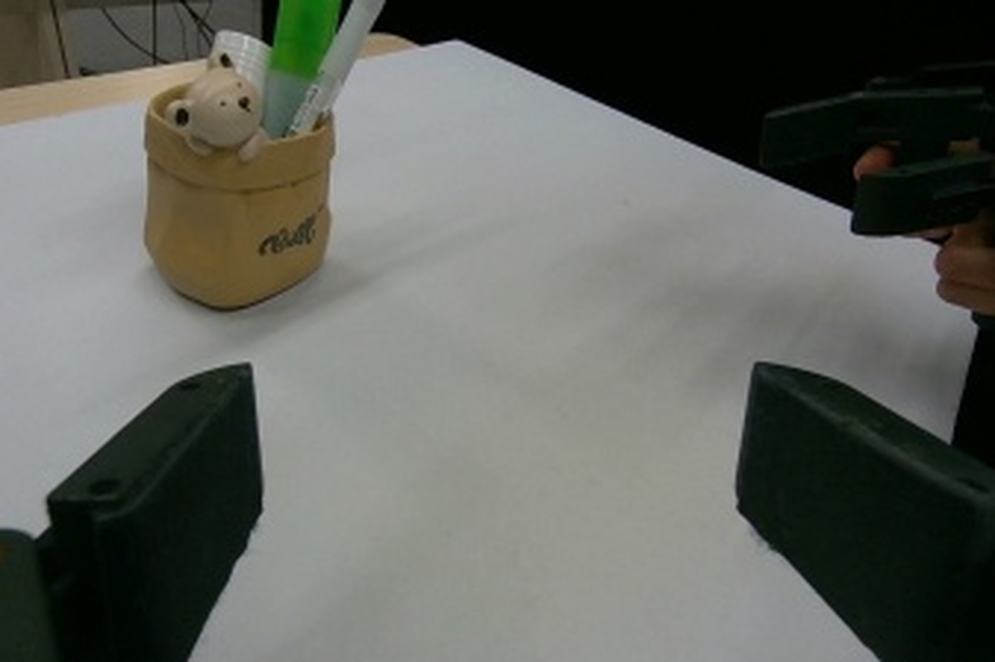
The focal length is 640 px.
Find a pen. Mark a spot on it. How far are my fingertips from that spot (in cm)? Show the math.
Where the fingertips would meet: at (504, 396), depth ~ 11.4 cm
Pen: at (301, 51), depth ~ 26.3 cm
Forward = object depth - fingertip depth = 26.3 - 11.4 = 14.9 cm
Right of the fingertips ~ -7.1 cm
Down from the fingertips ~ -13.3 cm
Total distance = sqrt(forward**2 + right**2 + down**2) = sqrt(14.9**2 + (-7.1)**2 + (-13.3)**2) = 21.2 cm
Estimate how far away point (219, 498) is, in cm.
8.1
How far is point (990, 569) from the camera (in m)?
0.062
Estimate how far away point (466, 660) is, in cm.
19.1
